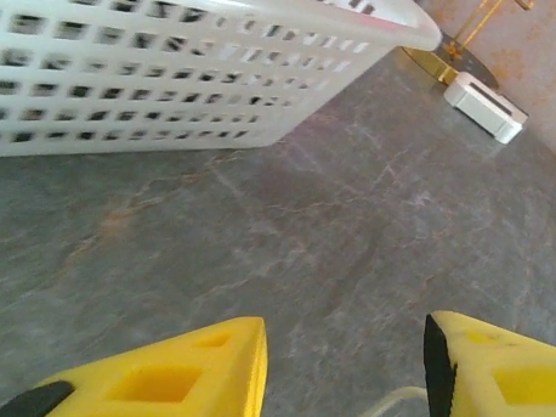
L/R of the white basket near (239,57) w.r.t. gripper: left
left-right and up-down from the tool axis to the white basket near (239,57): left: 3.7 cm, up: 3.1 cm
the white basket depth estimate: 17.3 cm
